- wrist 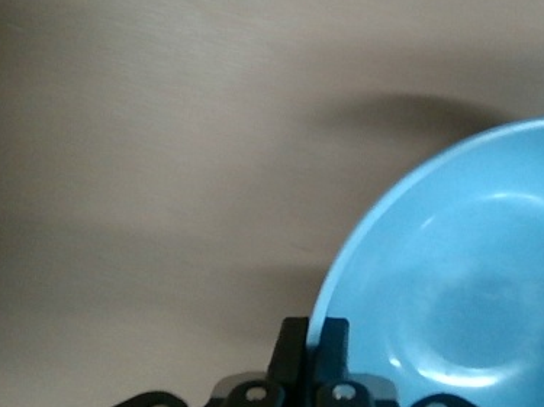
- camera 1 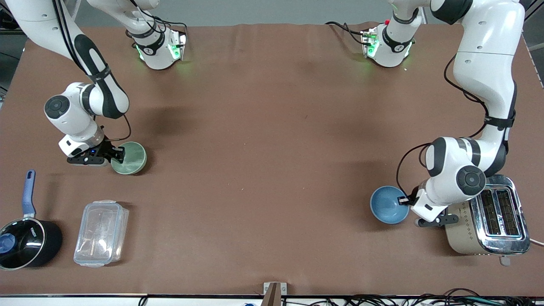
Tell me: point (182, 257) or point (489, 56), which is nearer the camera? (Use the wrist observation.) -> point (489, 56)
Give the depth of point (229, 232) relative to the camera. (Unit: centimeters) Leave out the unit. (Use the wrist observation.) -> 20.3
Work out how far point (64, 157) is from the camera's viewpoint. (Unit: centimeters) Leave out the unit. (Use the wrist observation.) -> 20.5
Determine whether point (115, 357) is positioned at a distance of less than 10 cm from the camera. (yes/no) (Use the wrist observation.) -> no
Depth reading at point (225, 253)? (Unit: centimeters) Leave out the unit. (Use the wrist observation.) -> 20.5
